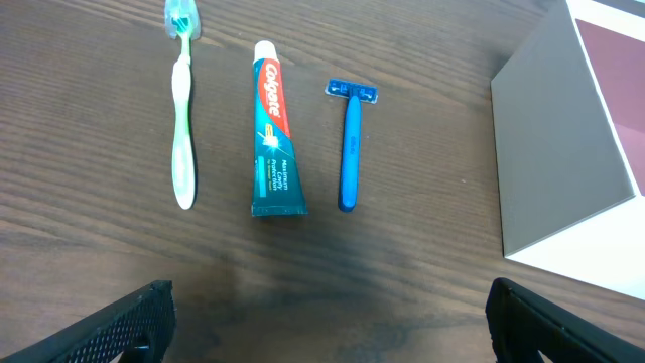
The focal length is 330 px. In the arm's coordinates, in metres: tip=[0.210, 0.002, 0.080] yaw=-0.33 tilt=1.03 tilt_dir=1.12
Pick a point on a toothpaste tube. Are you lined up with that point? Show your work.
Toothpaste tube: pixel (278, 198)
Spot straight below the gripper: (284, 338)
Gap right in the picture ≈ -0.011 m
Gap up in the picture ≈ 0.078 m
Picture right, in the arm's axes = (cos(yaw), sin(yaw)) = (cos(-0.33), sin(-0.33)) = (0.946, -0.324)
Picture up, in the arm's axes = (-sin(yaw), cos(yaw)) = (0.324, 0.946)
Move = gap right × picture right + gap up × picture up = -0.011 × (0.946, -0.324) + 0.078 × (0.324, 0.946) = (0.015, 0.077) m
New position = tip + move = (0.210, 0.002) + (0.015, 0.077) = (0.225, 0.079) m
Distance to move = √(0.015² + 0.077²) = 0.078 m
Lined up (within 0.02 m)? 0.078 ≥ 0.02, so no
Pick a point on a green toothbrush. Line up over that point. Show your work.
Green toothbrush: pixel (182, 16)
Spot straight below the gripper: (284, 338)
Gap right in the picture ≈ -0.101 m
Gap up in the picture ≈ 0.224 m
Picture right, in the arm's axes = (cos(yaw), sin(yaw)) = (cos(-0.33), sin(-0.33)) = (0.946, -0.324)
Picture up, in the arm's axes = (-sin(yaw), cos(yaw)) = (0.324, 0.946)
Move = gap right × picture right + gap up × picture up = -0.101 × (0.946, -0.324) + 0.224 × (0.324, 0.946) = (-0.023, 0.245) m
New position = tip + move = (0.210, 0.002) + (-0.023, 0.245) = (0.187, 0.247) m
Distance to move = √((-0.023)² + 0.245²) = 0.246 m
Already lined up (within 0.02 m)? 0.246 ≥ 0.02, so no
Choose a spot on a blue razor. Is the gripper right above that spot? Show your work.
Blue razor: pixel (359, 92)
Spot straight below the gripper: (284, 338)
Gap right in the picture ≈ 0.045 m
Gap up in the picture ≈ 0.183 m
Picture right, in the arm's axes = (cos(yaw), sin(yaw)) = (cos(-0.33), sin(-0.33)) = (0.946, -0.324)
Picture up, in the arm's axes = (-sin(yaw), cos(yaw)) = (0.324, 0.946)
Move = gap right × picture right + gap up × picture up = 0.045 × (0.946, -0.324) + 0.183 × (0.324, 0.946) = (0.102, 0.159) m
New position = tip + move = (0.210, 0.002) + (0.102, 0.159) = (0.312, 0.161) m
Distance to move = √(0.102² + 0.159²) = 0.189 m
Lined up (within 0.02 m)? 0.189 ≥ 0.02, so no
